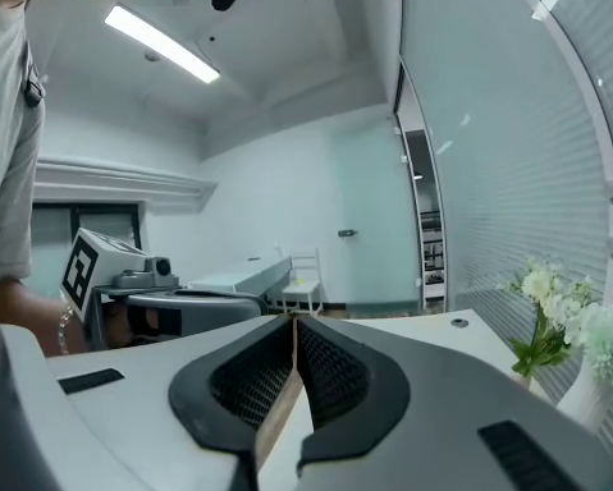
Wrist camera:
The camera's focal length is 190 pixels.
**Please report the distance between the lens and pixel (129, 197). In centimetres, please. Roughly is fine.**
The camera is separated from pixel (129, 197) by 180 centimetres.

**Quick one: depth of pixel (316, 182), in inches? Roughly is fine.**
The z-distance from the camera to pixel (316, 182) is 87 inches.

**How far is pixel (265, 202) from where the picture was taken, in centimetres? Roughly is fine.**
Pixel (265, 202) appears at a camera distance of 245 centimetres.

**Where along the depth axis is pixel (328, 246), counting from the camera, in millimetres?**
Along the camera's viewing axis, pixel (328, 246) is 2289 millimetres out.

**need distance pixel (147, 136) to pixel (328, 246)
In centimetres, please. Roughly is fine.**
distance from pixel (147, 136) to pixel (328, 246) is roughly 277 centimetres

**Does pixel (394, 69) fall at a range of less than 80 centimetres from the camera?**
no

